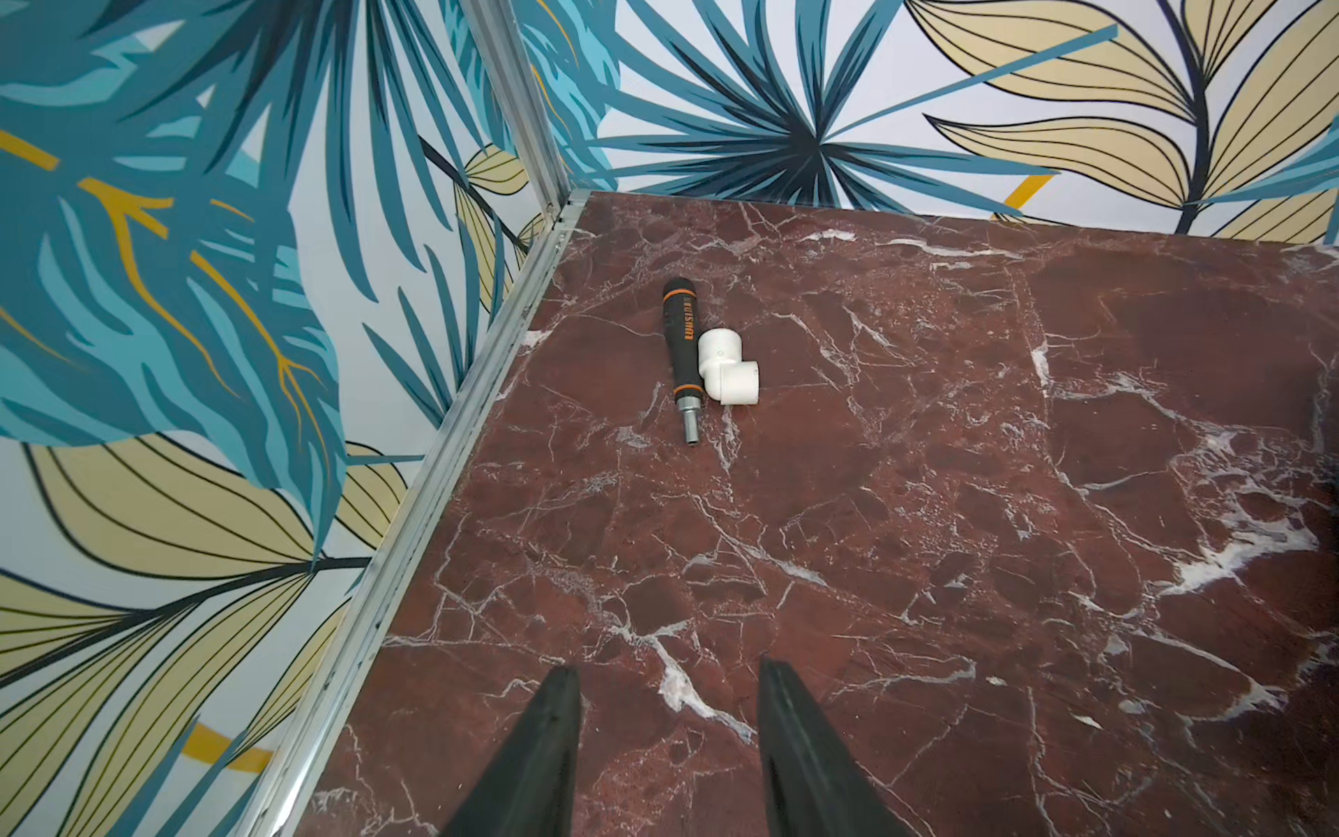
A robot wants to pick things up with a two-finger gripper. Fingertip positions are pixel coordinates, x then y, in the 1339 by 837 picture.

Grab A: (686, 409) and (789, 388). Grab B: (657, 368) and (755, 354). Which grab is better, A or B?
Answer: B

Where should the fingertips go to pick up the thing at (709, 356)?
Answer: [[660, 372], [748, 344]]

